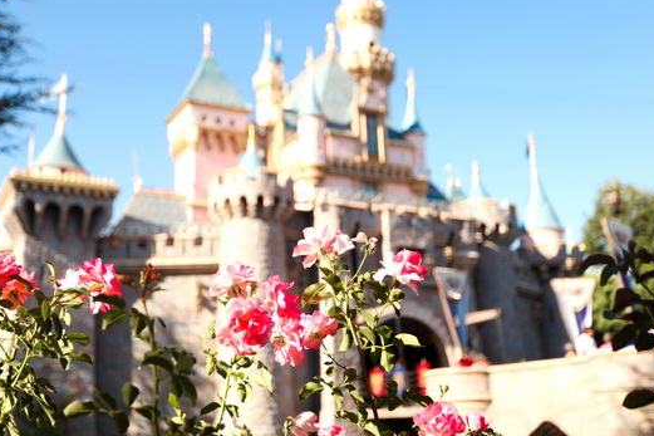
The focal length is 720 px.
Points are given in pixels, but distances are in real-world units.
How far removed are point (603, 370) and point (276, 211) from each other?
11257 mm

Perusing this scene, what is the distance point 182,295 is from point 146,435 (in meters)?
4.03

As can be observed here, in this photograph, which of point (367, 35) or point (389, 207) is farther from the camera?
point (367, 35)

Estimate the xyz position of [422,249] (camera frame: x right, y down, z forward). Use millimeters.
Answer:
(2768, 909, 20856)

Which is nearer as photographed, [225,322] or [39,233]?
[225,322]

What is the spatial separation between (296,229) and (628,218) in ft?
52.7

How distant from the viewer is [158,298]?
1934cm

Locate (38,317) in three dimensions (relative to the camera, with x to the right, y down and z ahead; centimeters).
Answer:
(-111, 38, 276)

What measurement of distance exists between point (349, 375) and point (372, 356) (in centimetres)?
13

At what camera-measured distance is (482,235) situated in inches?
907

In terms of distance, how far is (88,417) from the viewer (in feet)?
58.9

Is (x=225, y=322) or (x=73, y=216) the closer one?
(x=225, y=322)

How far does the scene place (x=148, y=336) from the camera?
2.36m

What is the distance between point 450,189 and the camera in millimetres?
36259

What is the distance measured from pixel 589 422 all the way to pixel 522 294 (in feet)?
45.6

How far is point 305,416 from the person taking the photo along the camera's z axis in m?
3.16

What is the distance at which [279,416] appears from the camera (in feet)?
59.6

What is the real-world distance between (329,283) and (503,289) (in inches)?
804

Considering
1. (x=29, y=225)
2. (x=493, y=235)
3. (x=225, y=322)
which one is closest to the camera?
(x=225, y=322)

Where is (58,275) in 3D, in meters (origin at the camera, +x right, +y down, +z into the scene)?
(-6.94, 1.49, 18.55)

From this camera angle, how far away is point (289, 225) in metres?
20.4

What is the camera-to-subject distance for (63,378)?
17.7 m

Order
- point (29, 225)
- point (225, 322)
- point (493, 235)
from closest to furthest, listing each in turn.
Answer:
point (225, 322), point (29, 225), point (493, 235)
